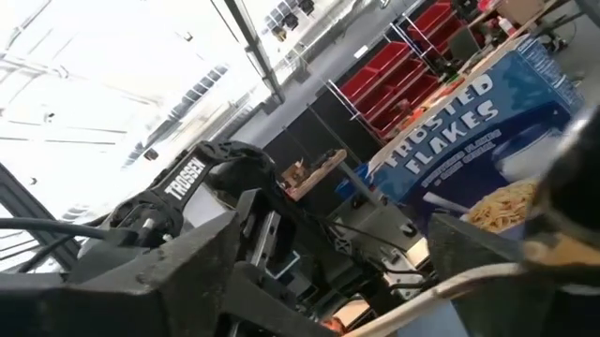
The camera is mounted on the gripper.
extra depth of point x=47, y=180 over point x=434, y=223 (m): 3.36
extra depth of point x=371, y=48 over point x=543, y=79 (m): 4.05
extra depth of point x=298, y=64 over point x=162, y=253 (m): 4.66
